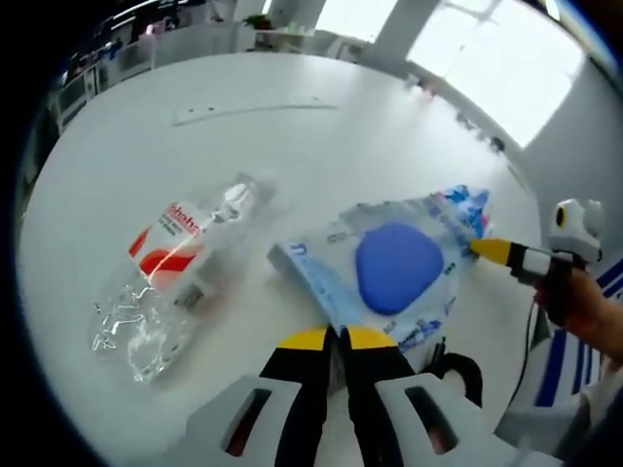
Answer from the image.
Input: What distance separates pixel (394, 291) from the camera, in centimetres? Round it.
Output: Somewhere near 16cm.
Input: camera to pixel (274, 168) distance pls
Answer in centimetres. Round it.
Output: Somewhere near 20cm.
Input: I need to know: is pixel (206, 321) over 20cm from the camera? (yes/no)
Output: No
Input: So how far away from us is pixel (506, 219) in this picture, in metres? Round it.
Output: It's about 0.37m away.
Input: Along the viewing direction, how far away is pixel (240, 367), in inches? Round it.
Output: About 4in from the camera.
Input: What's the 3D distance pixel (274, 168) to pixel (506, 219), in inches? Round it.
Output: It comes to 21in.
